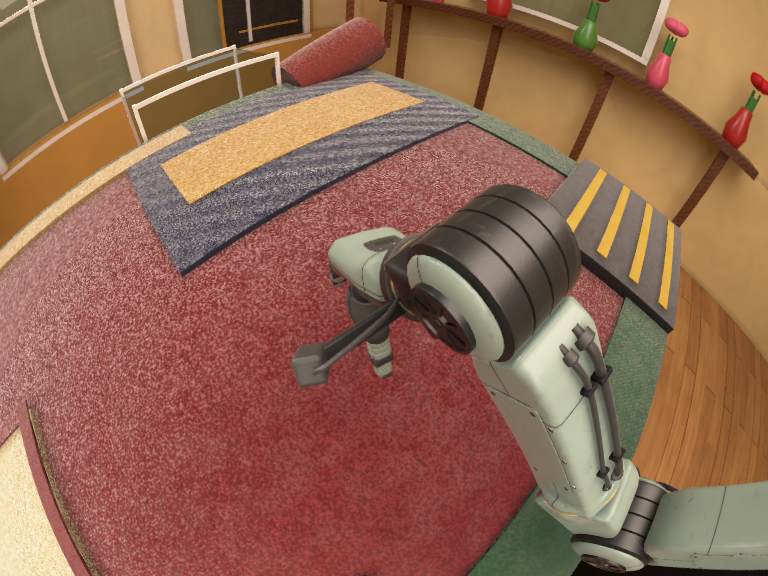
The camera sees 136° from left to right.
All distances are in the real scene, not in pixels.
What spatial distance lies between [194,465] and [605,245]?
920 mm

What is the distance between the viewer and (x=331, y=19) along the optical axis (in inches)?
98.18

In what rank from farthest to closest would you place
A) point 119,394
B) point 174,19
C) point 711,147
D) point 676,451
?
point 174,19 → point 711,147 → point 676,451 → point 119,394

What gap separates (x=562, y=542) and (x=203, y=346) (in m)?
0.64

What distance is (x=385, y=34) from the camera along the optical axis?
65.78 inches

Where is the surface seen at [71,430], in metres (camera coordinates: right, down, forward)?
(-0.552, 0.252, 0.337)

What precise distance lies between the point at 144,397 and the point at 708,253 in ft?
10.84

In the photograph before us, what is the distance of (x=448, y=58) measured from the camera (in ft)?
7.99

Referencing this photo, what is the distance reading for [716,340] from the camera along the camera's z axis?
4.942 feet

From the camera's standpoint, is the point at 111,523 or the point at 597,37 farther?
the point at 597,37

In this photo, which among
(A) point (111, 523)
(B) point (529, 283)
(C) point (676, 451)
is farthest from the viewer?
(C) point (676, 451)

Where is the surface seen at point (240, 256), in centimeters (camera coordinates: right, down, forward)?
(-28.0, -6.2, 58.6)

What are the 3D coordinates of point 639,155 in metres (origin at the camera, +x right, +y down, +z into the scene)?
(1.954, -1.013, 1.779)

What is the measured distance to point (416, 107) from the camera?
101.9 cm

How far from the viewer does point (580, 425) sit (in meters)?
0.15

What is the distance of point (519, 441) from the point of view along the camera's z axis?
205mm

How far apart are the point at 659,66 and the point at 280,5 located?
2957mm

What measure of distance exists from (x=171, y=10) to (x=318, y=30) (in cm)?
145.0

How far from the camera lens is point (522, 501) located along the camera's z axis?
366 mm

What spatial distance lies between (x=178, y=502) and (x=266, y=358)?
0.27m

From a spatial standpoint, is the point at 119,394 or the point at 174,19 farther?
the point at 174,19

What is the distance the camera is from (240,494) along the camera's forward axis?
0.35 meters

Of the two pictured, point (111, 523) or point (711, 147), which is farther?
point (711, 147)
